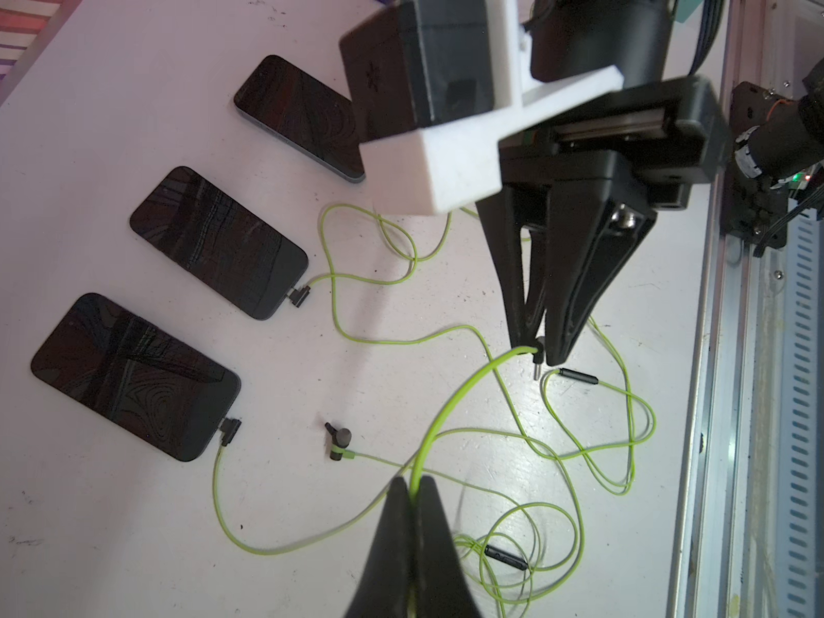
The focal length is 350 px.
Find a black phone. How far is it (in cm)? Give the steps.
Pixel: (194, 224)
Opposite edges: (152, 193), (288, 291)
Span in pixels = sqrt((288 - 152)^2 + (291 - 193)^2) = 168 px
True span ≈ 14.9 cm
Depth = focal length * true span / span in pixels = 350 * 14.9 / 168 = 31.0 cm
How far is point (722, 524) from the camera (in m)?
0.30
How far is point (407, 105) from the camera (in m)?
0.08
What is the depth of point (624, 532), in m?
0.30
